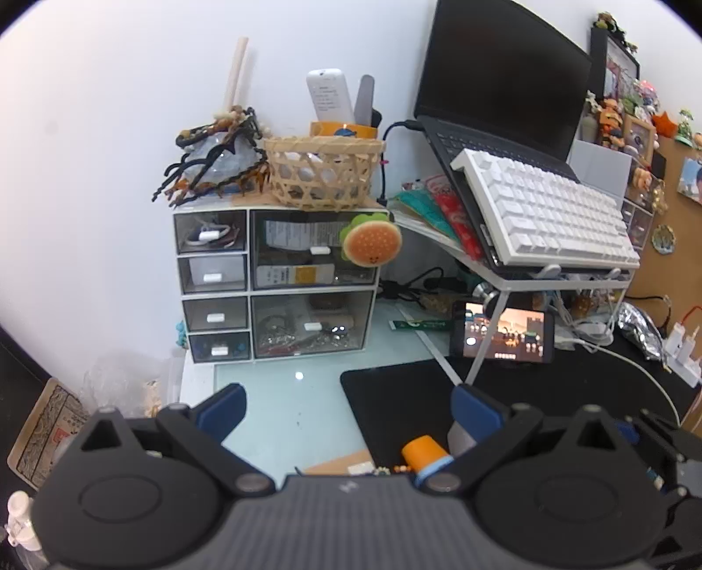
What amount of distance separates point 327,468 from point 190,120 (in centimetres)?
44.7

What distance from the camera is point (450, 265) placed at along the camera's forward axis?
60.4 centimetres

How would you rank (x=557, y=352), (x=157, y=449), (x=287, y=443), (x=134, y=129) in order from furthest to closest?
1. (x=557, y=352)
2. (x=134, y=129)
3. (x=287, y=443)
4. (x=157, y=449)

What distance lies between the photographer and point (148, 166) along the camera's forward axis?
14.08 inches

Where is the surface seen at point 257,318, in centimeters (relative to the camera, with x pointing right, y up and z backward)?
(-10.4, -1.2, -35.9)

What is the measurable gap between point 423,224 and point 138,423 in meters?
0.40

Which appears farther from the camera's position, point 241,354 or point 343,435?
point 241,354

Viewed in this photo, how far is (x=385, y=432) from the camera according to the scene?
12.34 inches

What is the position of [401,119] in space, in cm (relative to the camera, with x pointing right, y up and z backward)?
(8.0, 28.6, -42.5)

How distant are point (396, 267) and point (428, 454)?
1.211 ft

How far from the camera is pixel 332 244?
1.140 feet

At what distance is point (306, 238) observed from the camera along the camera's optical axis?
334 mm

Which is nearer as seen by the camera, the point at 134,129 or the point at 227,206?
the point at 227,206

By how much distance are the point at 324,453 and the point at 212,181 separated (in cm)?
29.8

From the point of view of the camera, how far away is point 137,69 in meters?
0.28

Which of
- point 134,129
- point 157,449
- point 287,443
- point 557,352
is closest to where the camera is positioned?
point 157,449

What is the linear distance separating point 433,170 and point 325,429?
428 mm

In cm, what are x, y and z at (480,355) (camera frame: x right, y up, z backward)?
(14.8, -5.3, -34.2)

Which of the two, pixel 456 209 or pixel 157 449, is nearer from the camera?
pixel 157 449

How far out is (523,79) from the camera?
14.04 inches

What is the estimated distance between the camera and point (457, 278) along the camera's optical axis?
614mm

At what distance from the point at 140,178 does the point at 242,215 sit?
0.733ft

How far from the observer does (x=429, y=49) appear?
0.31 m
